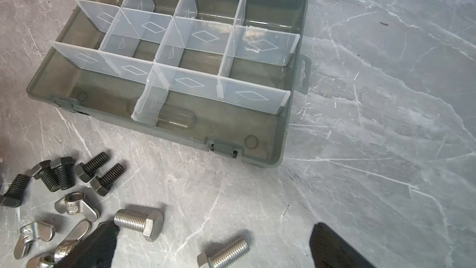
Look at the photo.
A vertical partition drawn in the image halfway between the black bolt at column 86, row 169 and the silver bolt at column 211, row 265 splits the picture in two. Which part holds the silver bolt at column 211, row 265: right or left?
Right.
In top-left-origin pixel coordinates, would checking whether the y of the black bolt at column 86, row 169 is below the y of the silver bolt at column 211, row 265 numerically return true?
Yes.
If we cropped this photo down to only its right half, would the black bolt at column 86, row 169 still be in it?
No.
